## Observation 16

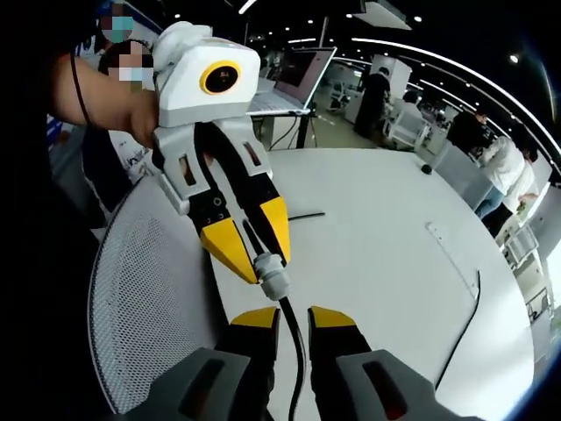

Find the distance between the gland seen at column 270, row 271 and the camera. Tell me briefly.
It's about 0.119 metres away.

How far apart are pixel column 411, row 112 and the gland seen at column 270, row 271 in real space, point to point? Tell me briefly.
Estimated: 2.988 metres.

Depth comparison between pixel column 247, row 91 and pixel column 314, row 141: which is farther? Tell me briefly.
That's pixel column 314, row 141.

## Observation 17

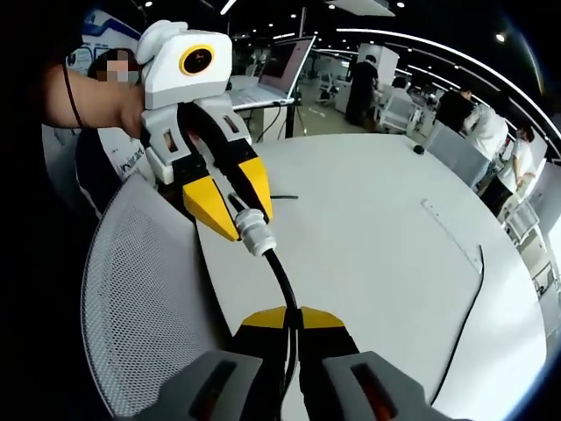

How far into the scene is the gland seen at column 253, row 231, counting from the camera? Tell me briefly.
The depth is 0.112 metres.

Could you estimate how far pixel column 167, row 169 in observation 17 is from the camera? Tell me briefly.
About 0.104 metres from the camera.

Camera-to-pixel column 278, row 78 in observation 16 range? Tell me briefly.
It's about 0.655 metres away.

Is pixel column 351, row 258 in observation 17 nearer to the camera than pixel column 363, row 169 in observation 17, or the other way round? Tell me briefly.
The nearer one is pixel column 351, row 258 in observation 17.

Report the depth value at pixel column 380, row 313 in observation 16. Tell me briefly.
It's 0.271 metres away.

